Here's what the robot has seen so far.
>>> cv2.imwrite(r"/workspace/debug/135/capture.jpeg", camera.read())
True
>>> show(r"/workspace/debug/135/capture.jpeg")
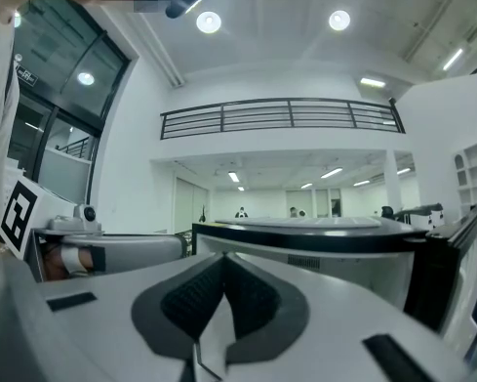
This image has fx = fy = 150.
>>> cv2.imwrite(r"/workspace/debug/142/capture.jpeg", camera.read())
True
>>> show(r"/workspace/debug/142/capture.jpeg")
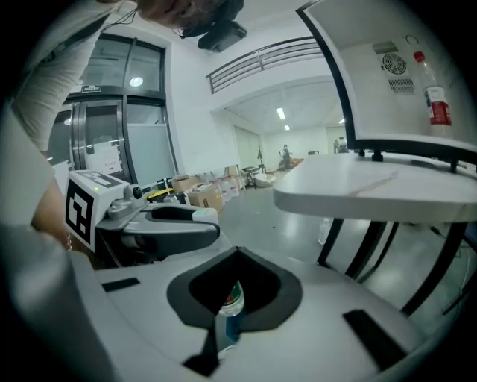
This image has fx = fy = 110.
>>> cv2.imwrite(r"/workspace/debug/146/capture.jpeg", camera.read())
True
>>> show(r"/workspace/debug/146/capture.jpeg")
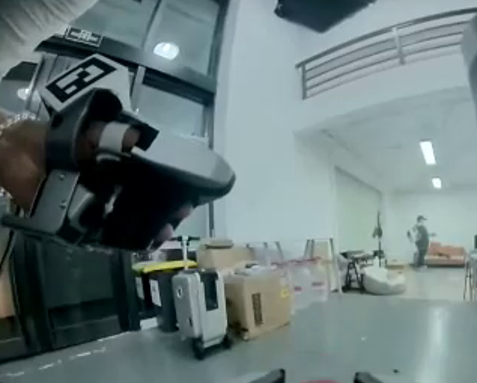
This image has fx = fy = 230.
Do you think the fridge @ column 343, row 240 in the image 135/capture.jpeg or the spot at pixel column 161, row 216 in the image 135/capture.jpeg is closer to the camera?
the fridge @ column 343, row 240 in the image 135/capture.jpeg
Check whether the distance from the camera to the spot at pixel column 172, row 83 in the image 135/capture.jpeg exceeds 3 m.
yep
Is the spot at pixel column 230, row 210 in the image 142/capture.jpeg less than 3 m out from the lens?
yep
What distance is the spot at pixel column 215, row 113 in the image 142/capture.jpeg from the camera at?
3.34 m
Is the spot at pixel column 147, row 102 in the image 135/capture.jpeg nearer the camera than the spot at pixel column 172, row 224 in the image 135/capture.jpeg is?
yep
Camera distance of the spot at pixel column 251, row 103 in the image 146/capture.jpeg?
3.44 m
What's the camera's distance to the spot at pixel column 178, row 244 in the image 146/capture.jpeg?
2.68 m
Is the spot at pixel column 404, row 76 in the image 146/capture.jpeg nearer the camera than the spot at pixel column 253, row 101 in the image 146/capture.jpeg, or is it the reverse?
the spot at pixel column 404, row 76 in the image 146/capture.jpeg
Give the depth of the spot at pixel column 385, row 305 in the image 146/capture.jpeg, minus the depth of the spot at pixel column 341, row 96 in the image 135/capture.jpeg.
-1.43 m
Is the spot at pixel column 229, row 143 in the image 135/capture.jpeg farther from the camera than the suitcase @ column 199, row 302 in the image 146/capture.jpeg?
yep
